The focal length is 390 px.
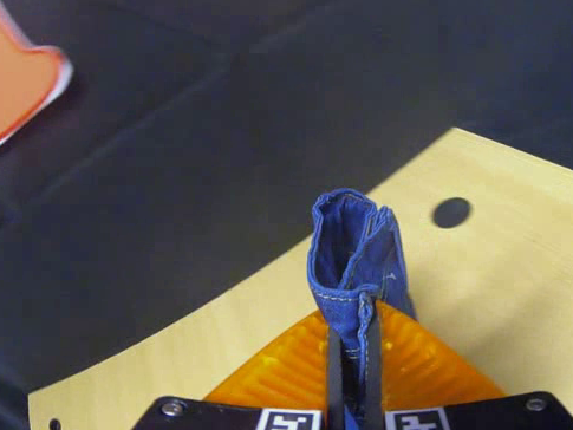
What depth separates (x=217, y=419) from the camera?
78mm

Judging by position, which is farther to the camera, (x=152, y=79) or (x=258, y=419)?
(x=152, y=79)

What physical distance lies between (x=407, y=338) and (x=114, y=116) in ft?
1.16

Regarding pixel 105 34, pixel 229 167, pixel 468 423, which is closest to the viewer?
pixel 468 423

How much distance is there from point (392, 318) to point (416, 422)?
5.8 centimetres

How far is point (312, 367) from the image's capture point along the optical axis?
0.354ft

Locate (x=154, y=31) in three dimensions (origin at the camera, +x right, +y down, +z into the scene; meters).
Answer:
(-0.138, -0.193, 0.313)

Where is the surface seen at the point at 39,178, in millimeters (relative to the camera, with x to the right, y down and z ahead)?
(-277, -29, 354)

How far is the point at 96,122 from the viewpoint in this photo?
1.131 feet

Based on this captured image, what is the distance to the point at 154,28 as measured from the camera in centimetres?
31.1

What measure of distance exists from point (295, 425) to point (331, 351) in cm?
4.2

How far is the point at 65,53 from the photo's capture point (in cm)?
29.0

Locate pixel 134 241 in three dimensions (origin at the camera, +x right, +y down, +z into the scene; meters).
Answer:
(-0.188, 0.043, 0.441)

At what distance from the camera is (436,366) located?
0.327ft

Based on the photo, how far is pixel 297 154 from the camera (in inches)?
17.70

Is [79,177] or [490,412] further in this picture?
[79,177]

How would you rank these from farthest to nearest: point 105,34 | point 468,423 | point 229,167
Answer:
1. point 229,167
2. point 105,34
3. point 468,423

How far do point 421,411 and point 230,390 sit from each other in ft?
0.17

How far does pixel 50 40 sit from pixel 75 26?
0.03 m

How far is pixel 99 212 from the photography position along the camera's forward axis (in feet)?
1.32

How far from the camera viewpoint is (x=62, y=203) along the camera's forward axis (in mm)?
380

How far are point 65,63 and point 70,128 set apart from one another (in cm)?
7.5

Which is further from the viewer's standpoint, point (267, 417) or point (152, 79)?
point (152, 79)
